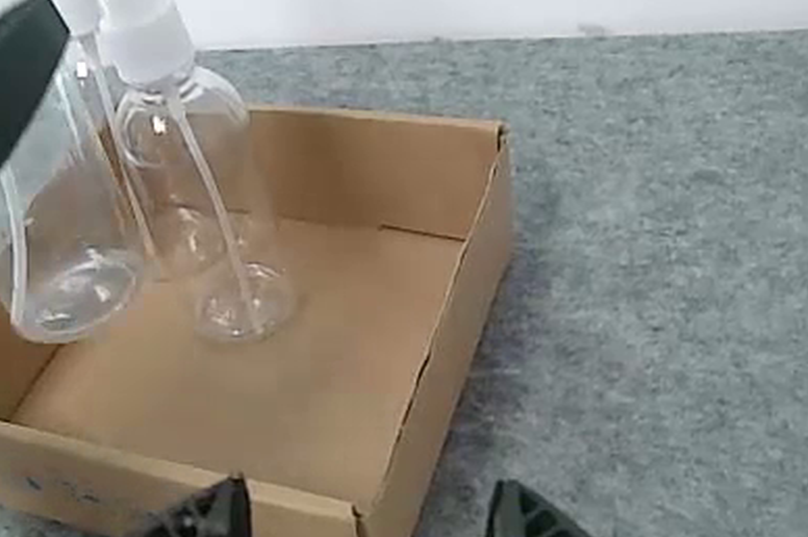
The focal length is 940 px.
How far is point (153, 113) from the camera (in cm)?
28.8
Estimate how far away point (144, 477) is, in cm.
25.6
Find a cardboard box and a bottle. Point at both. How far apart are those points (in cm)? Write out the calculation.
Cardboard box: pixel (377, 213), depth: about 37.6 cm
Bottle: pixel (182, 119), depth: about 28.9 cm
Difference in the image plane: about 6.7 cm
Depth difference = 37.6 - 28.9 = 8.7 cm
Total distance = sqrt(difference in the image plane^2 + depth difference^2) = sqrt(6.7^2 + 8.7^2) = 11.0 cm
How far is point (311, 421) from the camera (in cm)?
32.6
